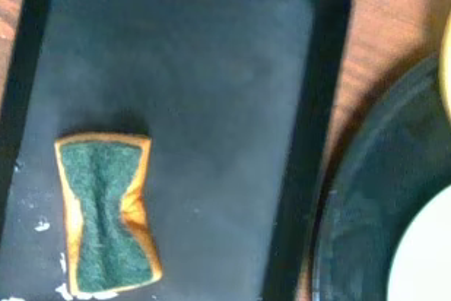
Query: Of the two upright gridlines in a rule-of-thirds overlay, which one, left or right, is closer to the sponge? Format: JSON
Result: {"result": "left"}
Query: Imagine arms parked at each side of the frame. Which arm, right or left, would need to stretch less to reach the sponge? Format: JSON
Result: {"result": "left"}
